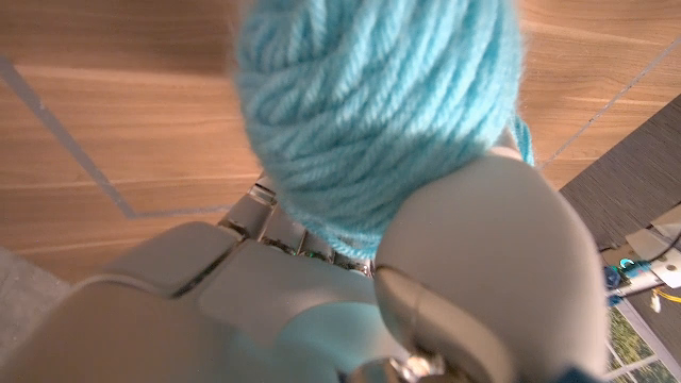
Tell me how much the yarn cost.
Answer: Can't tell from the photo.
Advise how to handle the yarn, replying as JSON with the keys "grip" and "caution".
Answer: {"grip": "gentle, with the fingers wrapped around the ball", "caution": "keep loose strands from catching in the finger joints"}
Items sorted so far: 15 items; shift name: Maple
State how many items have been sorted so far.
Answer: 15 items have been sorted so far.
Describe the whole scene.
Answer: A pale robotic hand is at a ball of light blue yarn, above a wood-grain surface marked with grey lines. Some cables and small equipment are visible off to the right, beyond the edge of the surface.
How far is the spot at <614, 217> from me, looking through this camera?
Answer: Close to 152.1 cm.
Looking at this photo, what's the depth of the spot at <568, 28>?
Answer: 38.4 cm, roughly.
